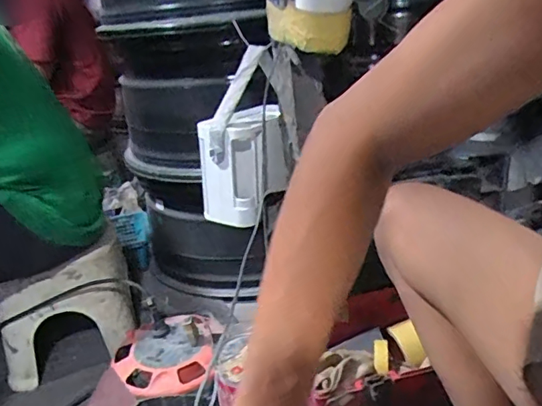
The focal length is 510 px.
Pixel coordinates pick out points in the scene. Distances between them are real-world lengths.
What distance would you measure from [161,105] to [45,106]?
0.365m

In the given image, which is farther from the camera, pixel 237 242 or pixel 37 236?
pixel 237 242

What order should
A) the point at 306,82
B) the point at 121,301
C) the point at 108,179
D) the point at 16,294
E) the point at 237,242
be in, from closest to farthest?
the point at 306,82
the point at 16,294
the point at 121,301
the point at 237,242
the point at 108,179

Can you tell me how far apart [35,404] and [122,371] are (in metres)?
0.182

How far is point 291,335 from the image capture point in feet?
1.177

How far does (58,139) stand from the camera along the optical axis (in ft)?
4.159

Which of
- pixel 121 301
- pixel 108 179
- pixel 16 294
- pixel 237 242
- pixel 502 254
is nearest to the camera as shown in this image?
pixel 502 254

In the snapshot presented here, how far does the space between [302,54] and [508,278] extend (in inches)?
15.54

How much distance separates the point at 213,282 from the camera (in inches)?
44.14

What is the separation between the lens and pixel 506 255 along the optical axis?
0.527 metres

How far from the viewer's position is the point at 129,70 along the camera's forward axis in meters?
0.952

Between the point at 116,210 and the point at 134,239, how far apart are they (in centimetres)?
9.8

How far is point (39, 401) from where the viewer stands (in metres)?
0.853

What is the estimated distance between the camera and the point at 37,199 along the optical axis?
0.756m

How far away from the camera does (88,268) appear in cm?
86.8

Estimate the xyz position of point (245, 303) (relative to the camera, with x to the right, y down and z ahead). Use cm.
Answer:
(-5.4, 21.7, 109.4)

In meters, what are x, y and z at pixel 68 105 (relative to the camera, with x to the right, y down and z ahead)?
(-0.497, -0.241, 1.246)

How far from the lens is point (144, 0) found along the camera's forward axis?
0.834m

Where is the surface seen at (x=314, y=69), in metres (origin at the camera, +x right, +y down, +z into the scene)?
(0.064, -0.197, 0.744)

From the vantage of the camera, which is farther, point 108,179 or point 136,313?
point 108,179

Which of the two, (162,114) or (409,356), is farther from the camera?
(162,114)

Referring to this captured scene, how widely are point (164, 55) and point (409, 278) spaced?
0.607 m

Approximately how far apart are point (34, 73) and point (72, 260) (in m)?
0.410
